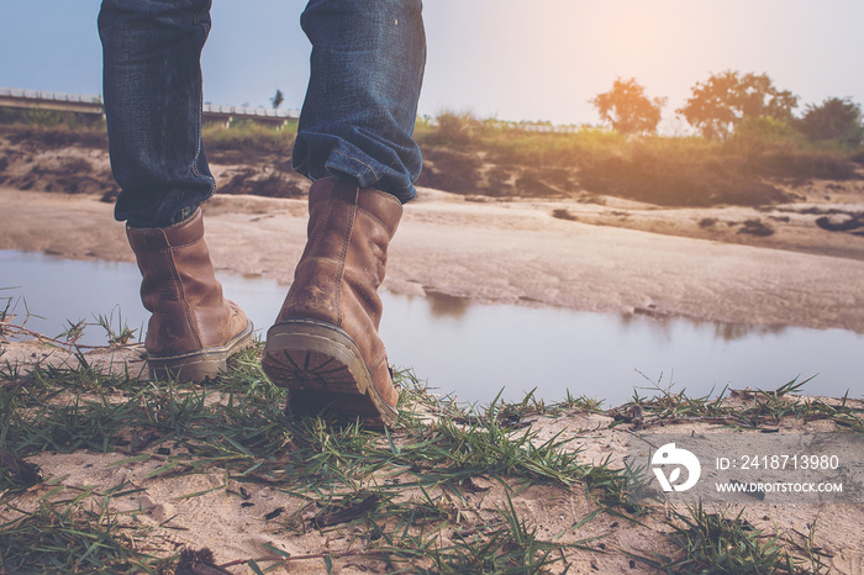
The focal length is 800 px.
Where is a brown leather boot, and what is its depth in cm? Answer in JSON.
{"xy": [338, 307], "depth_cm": 73.3}
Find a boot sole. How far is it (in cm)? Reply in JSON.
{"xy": [324, 372], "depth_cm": 70.4}
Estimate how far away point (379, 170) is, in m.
0.761
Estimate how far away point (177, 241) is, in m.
0.909
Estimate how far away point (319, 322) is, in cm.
71.2
